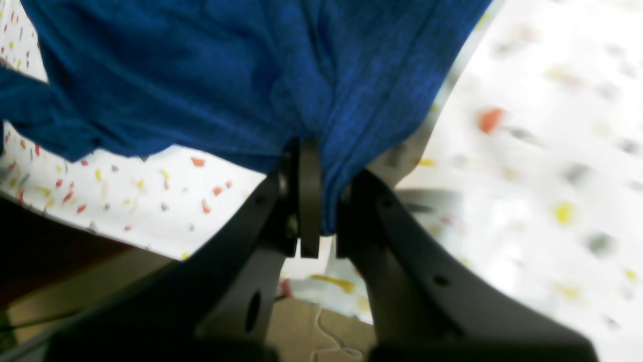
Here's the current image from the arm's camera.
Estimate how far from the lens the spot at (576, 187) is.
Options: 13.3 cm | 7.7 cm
13.3 cm
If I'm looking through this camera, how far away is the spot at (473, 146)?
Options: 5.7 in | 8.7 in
5.7 in
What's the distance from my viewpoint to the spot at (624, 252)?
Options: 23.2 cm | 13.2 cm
13.2 cm
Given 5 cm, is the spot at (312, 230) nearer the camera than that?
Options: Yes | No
No
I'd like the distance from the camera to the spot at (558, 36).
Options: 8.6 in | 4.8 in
4.8 in
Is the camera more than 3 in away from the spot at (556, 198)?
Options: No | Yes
Yes
